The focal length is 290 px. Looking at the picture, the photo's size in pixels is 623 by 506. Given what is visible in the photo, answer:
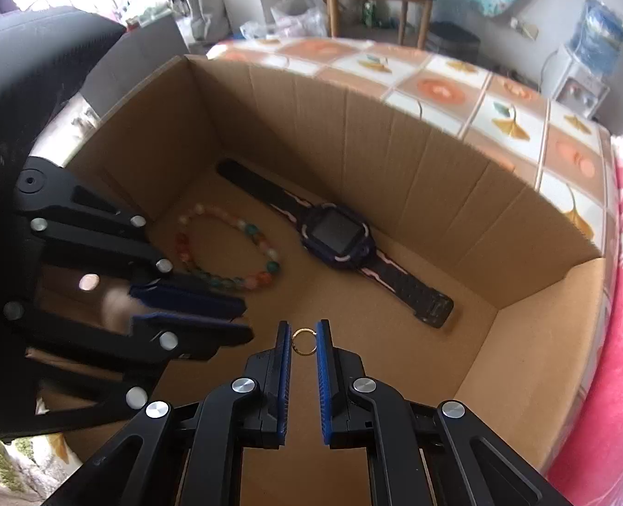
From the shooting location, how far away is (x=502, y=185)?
0.113 metres

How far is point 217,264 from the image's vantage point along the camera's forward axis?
0.686 feet

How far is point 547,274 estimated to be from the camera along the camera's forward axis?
0.123 m

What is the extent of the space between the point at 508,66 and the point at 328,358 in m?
1.800

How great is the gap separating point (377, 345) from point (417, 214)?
90 millimetres

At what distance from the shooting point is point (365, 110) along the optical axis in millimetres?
138

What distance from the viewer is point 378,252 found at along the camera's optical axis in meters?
0.198

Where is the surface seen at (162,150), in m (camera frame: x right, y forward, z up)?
(-0.128, 0.209, 0.090)

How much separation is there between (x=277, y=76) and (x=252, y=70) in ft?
0.076

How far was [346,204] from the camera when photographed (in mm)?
219

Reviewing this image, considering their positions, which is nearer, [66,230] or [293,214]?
[66,230]

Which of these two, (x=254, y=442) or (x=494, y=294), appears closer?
(x=254, y=442)

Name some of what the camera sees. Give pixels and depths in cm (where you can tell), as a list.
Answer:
- coloured bead bracelet (226, 248)
- box (461, 174): 12.7 cm
- dark purple watch (337, 234): 19.6 cm
- water dispenser (585, 59)

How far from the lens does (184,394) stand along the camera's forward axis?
17.4cm

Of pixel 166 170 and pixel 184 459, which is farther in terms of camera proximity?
pixel 166 170

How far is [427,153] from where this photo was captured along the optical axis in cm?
13.3

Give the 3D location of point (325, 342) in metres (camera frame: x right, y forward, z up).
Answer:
(0.005, 0.102, -0.033)

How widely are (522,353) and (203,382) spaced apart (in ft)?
0.662
